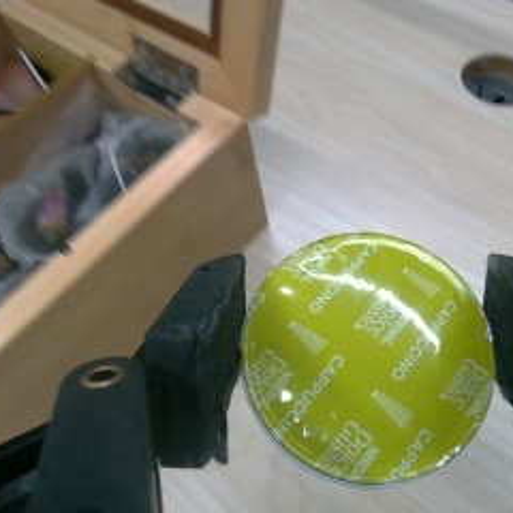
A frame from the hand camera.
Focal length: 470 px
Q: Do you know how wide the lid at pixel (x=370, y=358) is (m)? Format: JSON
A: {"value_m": 0.044}
